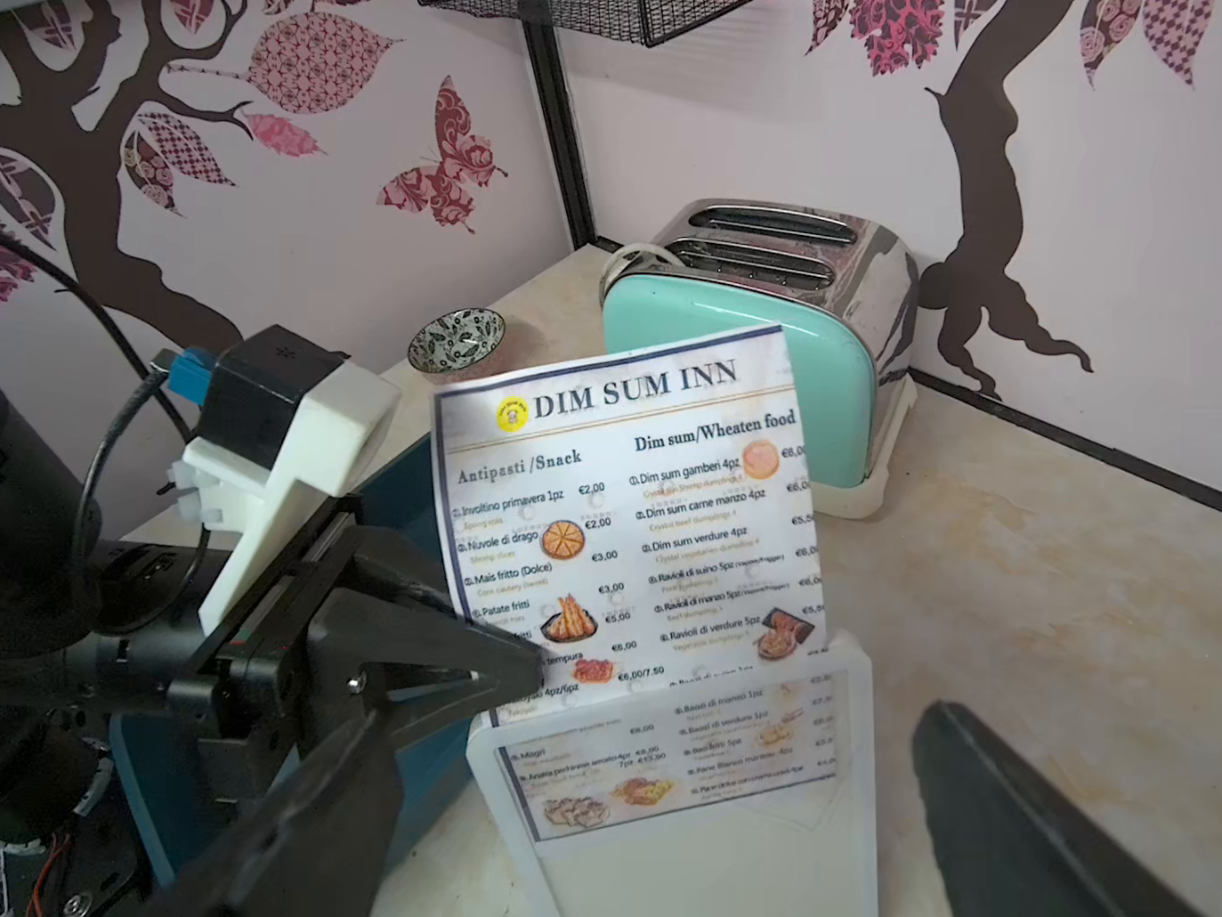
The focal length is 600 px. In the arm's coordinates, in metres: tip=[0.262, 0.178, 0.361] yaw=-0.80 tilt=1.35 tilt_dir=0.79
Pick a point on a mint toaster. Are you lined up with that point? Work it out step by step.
Mint toaster: at (740, 264)
Where the gripper would land, going straight down: below the image
Error right in the image ≈ 0.051 m
Error up in the image ≈ 0.406 m
Image right, in the arm's axes = (cos(yaw), sin(yaw)) = (cos(-0.80), sin(-0.80)) = (0.697, -0.717)
Image up, in the arm's axes = (-sin(yaw), cos(yaw)) = (0.717, 0.697)
Move = error right * image right + error up * image up = 0.051 * (0.697, -0.717) + 0.406 * (0.717, 0.697) = (0.327, 0.246) m
Target = tip + move = (0.262, 0.178) + (0.327, 0.246) = (0.589, 0.424) m
Distance to move = sqrt(0.327^2 + 0.246^2) = 0.409 m
Lined up (within 0.02 m)? 0.409 >= 0.02, so no
